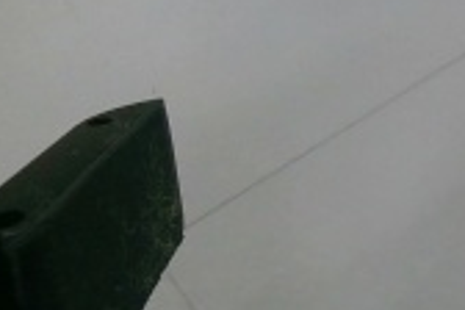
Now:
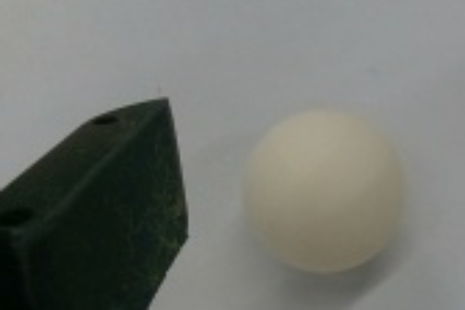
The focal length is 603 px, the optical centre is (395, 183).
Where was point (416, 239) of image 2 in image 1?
out of view
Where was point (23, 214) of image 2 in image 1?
on the gripper
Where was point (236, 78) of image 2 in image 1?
out of view
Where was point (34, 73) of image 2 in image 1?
out of view
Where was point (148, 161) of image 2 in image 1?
on the gripper
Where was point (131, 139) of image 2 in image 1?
on the gripper
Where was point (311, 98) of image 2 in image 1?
out of view
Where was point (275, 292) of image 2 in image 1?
out of view
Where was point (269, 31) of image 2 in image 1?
out of view
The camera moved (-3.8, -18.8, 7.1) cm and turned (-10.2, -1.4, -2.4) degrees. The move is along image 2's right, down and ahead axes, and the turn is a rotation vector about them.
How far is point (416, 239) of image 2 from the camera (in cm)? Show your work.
Match in image 1: out of view, so can't triangulate
Estimated depth ≈ 16.6 cm
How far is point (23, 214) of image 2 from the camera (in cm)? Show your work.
Match in image 1: it moves with the camera, so can't triangulate
Estimated depth ≈ 6.7 cm
